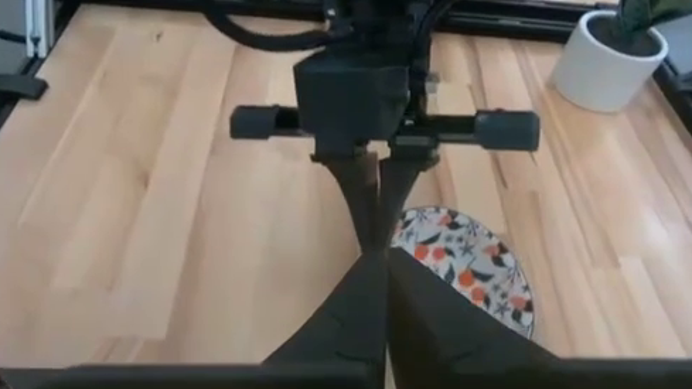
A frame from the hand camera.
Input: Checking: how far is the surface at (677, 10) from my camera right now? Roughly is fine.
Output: Approx. 0.44 meters
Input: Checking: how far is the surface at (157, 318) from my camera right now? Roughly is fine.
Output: Approx. 0.33 meters
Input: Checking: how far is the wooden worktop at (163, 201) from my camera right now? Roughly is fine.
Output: Approx. 0.39 meters
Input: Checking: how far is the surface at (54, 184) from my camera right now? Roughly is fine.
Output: Approx. 0.39 meters
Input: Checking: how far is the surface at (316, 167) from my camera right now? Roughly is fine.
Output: Approx. 0.43 meters
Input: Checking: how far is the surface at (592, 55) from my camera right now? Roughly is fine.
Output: Approx. 0.49 meters
